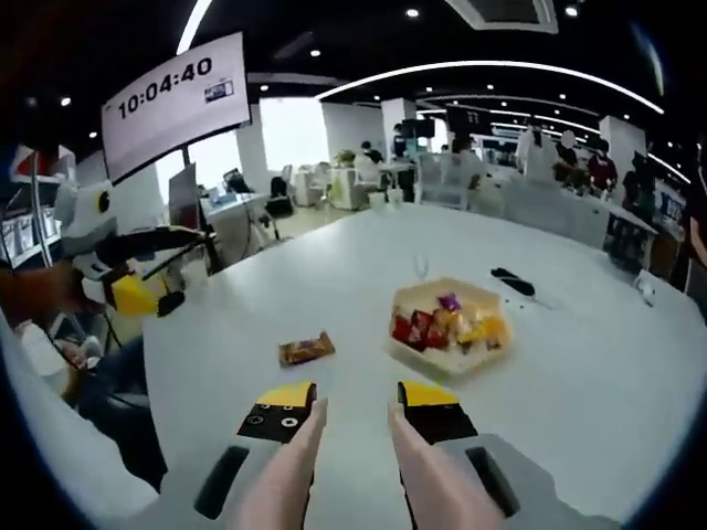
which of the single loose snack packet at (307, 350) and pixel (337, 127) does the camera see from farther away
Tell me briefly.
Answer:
pixel (337, 127)
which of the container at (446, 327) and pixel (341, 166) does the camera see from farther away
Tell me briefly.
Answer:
pixel (341, 166)
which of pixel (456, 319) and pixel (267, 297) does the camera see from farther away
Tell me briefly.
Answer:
pixel (267, 297)
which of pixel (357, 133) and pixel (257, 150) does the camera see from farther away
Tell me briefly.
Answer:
pixel (357, 133)
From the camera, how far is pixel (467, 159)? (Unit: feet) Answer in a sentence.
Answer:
I'd estimate 5.8 feet.
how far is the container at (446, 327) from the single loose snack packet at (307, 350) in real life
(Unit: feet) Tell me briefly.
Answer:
Looks like 0.7 feet.
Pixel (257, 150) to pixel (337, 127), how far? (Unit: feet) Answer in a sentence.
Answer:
That's roughly 7.1 feet.
